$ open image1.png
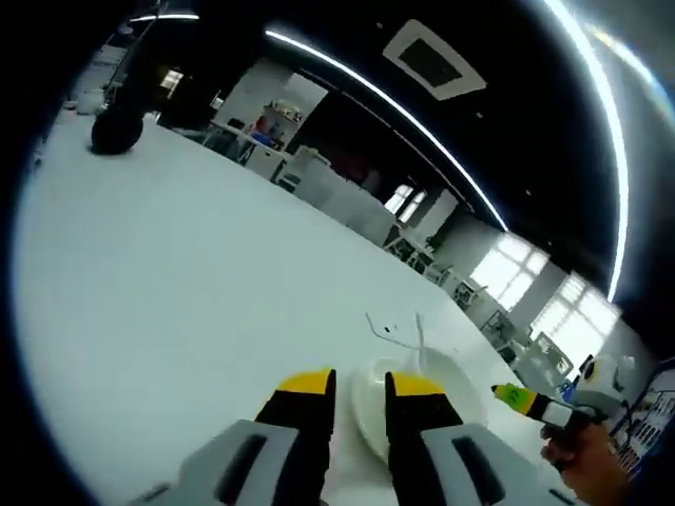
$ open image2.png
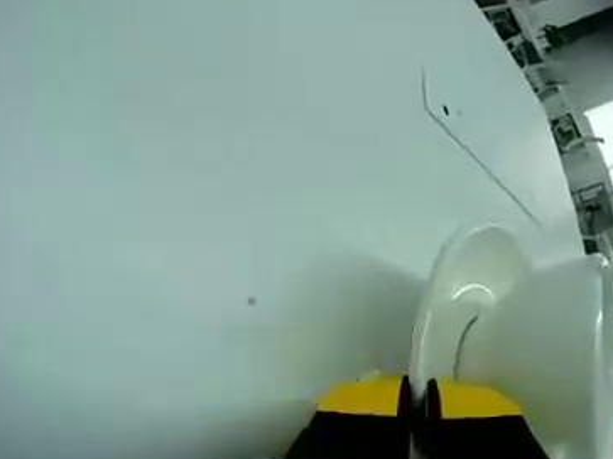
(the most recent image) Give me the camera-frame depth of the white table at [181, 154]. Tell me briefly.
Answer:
Somewhere near 0.13 m.
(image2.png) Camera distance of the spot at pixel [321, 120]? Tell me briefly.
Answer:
0.18 m, roughly.
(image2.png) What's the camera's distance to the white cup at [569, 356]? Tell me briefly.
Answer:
About 0.09 m from the camera.
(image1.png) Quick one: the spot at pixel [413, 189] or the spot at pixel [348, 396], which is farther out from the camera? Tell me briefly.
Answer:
The more distant is the spot at pixel [413, 189].
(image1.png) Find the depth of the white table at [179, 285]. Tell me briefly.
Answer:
Roughly 0.15 m from the viewpoint.
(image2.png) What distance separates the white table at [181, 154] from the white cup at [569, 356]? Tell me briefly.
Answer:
Estimated: 0.15 m.
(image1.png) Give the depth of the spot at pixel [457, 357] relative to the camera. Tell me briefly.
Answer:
The spot at pixel [457, 357] sits about 0.43 m away.
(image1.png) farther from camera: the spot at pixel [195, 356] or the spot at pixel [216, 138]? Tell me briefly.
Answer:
My answer is the spot at pixel [216, 138].
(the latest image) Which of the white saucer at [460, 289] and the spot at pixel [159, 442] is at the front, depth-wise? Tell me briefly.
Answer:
The spot at pixel [159, 442] is nearer.
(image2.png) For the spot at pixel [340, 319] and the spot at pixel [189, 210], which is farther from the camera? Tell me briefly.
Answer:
The spot at pixel [340, 319] is the more distant one.
